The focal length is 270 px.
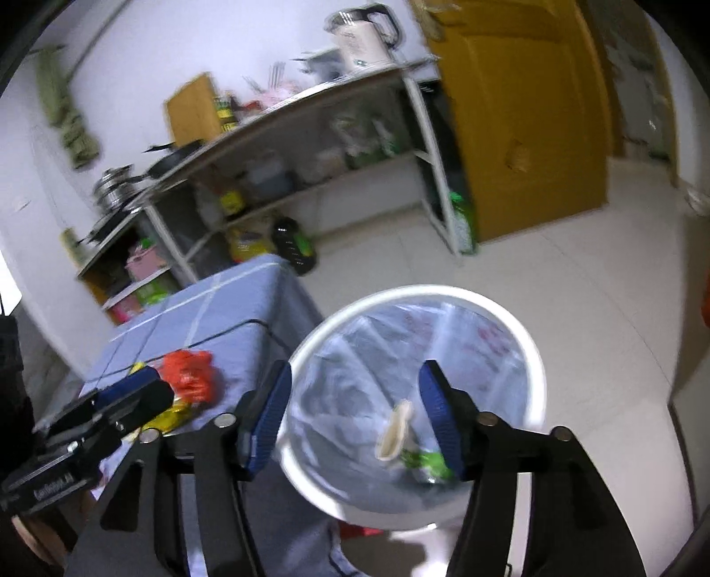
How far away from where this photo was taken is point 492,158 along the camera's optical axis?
78.1 centimetres

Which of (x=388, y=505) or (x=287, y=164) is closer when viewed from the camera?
(x=388, y=505)

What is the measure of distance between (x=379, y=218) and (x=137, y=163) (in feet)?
4.548

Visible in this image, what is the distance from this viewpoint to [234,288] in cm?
43.2

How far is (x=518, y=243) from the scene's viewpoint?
0.915m

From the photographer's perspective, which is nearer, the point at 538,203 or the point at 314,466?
the point at 314,466

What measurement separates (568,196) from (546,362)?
0.794 meters

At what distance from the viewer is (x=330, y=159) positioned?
3.214 feet

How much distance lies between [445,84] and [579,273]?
29.92 inches

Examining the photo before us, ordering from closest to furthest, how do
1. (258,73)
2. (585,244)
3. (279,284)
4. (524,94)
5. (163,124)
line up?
(279,284), (524,94), (585,244), (258,73), (163,124)

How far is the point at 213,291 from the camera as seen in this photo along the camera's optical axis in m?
0.459

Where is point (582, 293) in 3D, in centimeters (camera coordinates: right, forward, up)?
(71.0, 63.1, 1.5)

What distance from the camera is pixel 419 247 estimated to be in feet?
3.716

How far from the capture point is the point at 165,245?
0.856 metres

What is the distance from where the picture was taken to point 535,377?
17.0 centimetres

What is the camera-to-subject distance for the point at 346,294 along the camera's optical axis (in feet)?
3.486

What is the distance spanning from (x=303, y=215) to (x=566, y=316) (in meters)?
1.166

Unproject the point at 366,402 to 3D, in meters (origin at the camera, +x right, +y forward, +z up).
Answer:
(0.017, 0.343, -0.137)

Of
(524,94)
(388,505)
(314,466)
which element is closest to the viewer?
(388,505)

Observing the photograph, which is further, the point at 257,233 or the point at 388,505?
the point at 257,233

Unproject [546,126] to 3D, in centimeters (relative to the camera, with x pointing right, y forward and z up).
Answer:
(72.3, 68.3, 64.7)

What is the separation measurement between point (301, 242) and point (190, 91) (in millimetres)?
960

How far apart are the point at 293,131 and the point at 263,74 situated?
31.9 cm
